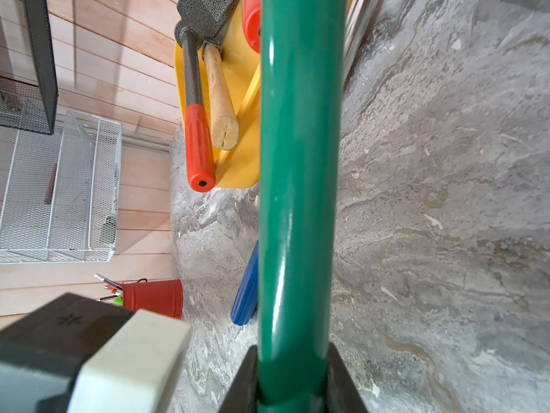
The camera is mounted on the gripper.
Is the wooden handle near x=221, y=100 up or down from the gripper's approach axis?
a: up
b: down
a
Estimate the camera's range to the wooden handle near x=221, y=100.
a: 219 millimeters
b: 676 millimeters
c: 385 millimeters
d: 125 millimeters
a
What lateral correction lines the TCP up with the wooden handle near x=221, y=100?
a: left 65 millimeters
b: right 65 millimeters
a
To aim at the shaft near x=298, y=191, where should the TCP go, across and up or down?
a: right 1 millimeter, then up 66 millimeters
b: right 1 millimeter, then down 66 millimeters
a
